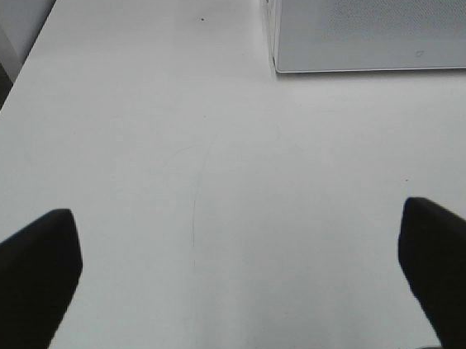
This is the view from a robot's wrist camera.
Can you tell me how I should move the hand, sideways, vertically and forward or back, to get to the microwave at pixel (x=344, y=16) (inches)?
Answer: Expressed in the hand's own frame, the displacement to the microwave is 5 inches to the right, 2 inches up and 15 inches forward.
